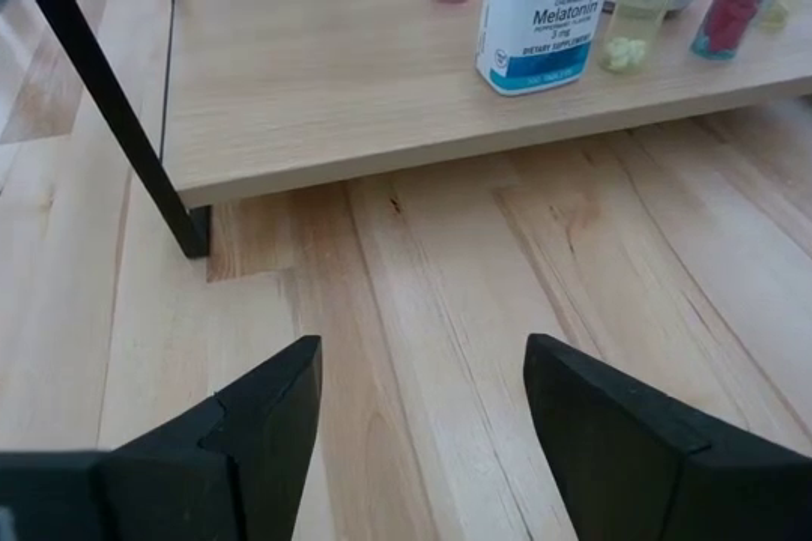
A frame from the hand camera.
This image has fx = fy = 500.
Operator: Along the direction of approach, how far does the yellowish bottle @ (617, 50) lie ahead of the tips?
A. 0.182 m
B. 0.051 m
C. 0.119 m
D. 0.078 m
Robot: A
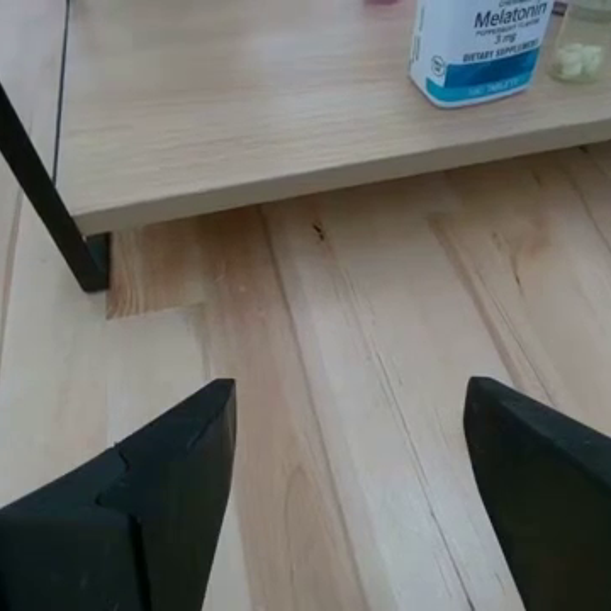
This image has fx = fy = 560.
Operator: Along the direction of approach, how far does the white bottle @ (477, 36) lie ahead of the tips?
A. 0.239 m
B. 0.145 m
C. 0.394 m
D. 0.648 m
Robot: B
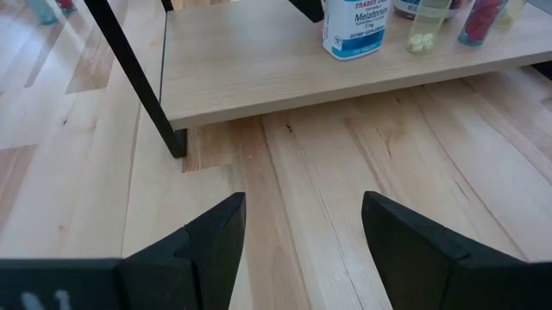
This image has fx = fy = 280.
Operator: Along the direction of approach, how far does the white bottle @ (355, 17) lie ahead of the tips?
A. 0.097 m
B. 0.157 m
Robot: B
